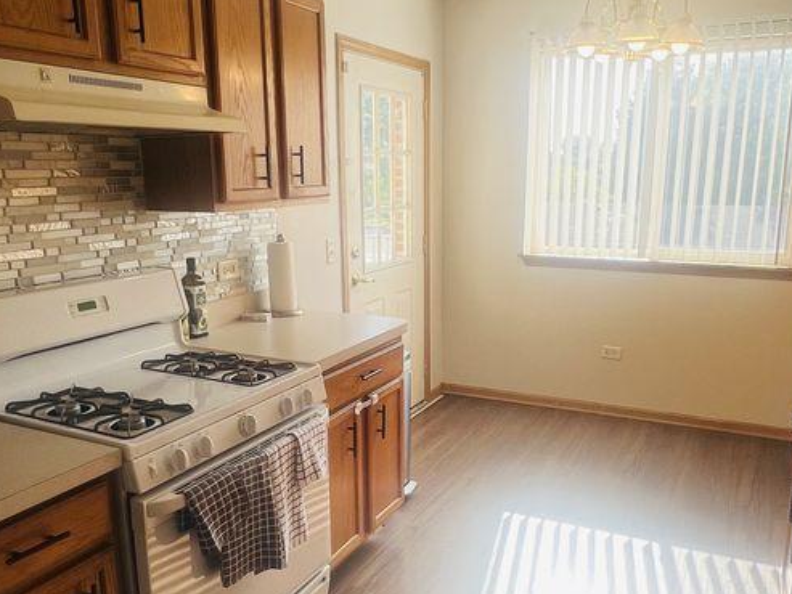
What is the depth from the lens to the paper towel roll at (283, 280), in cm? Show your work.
Opposite edges: (277, 235), (288, 317)
Real span across the view ≈ 35.6 cm
Span in the image = √((288 - 277)² + (317 - 235)²) = 83 px
Focal length ≈ 740 px
Distance from the camera = focal length × real span / span in the image = 740 × 35.6 / 83 = 317.4 cm
